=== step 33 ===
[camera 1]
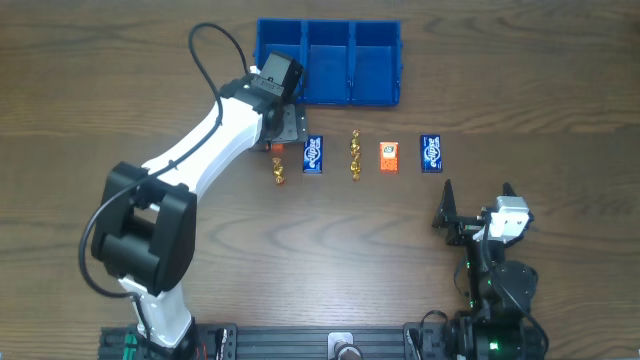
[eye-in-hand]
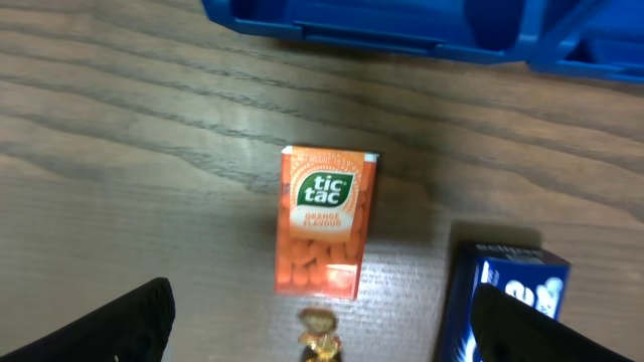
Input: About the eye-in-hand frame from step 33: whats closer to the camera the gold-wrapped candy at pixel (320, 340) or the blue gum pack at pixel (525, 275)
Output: blue gum pack
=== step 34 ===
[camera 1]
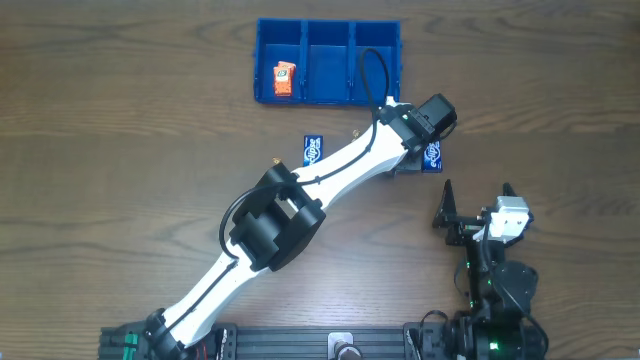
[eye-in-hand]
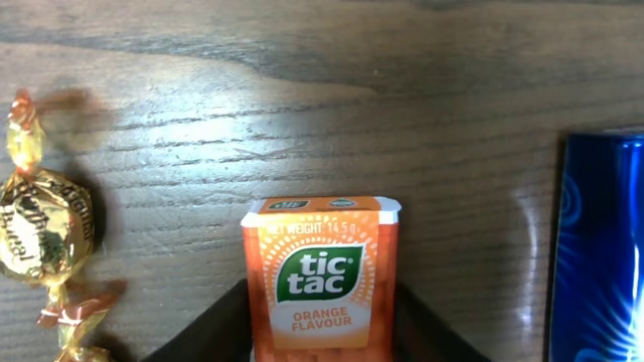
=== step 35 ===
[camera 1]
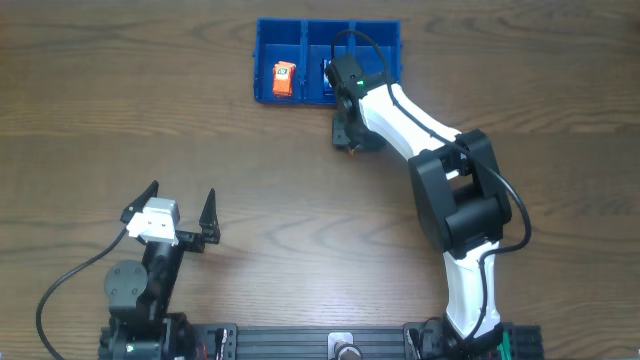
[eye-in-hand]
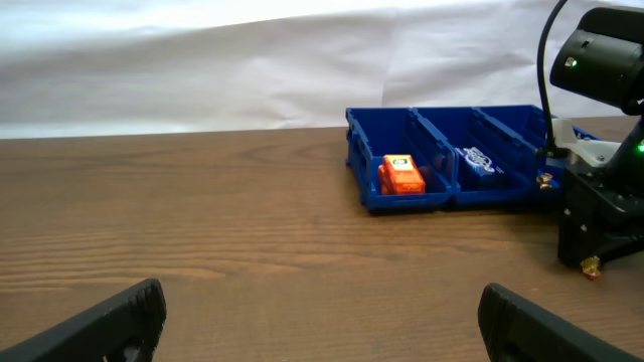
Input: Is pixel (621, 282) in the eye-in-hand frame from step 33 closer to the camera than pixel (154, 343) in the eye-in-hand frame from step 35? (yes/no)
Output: no
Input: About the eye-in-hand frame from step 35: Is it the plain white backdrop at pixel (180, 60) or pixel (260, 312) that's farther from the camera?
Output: plain white backdrop at pixel (180, 60)
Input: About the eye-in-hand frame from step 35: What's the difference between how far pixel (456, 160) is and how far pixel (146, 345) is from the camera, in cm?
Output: 27.7
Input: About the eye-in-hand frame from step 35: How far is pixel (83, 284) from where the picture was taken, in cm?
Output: 30.4
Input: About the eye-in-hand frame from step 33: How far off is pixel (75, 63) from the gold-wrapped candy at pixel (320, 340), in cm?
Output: 16.5
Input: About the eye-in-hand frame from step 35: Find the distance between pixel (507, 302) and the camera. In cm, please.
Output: 8.0
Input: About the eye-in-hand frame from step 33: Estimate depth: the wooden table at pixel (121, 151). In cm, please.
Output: 14.6
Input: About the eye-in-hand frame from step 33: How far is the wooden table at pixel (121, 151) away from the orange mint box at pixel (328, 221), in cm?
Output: 9.8
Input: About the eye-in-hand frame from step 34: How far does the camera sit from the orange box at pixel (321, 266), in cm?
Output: 7.7
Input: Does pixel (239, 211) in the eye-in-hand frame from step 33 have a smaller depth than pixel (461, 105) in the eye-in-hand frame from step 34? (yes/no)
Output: no
